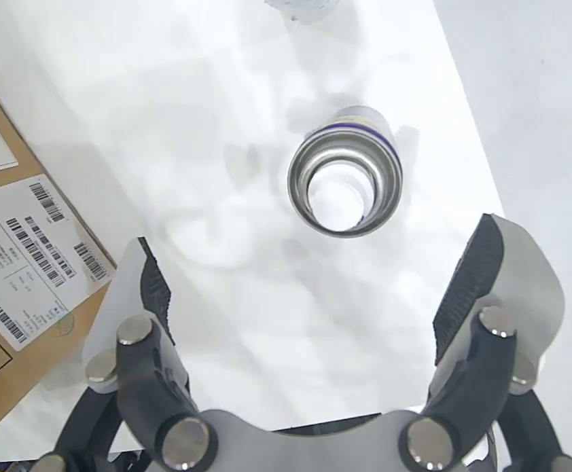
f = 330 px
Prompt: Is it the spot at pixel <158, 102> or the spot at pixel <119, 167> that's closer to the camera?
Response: spot at pixel <158, 102>

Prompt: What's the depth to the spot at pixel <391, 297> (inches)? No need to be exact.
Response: 10

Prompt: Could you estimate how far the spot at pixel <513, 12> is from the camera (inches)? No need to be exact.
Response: 21

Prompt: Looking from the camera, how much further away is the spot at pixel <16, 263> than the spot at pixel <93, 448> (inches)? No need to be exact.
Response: 6

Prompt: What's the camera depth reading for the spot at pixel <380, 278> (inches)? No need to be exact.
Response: 9

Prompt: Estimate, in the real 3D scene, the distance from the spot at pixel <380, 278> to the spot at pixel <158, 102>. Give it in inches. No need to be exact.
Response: 8

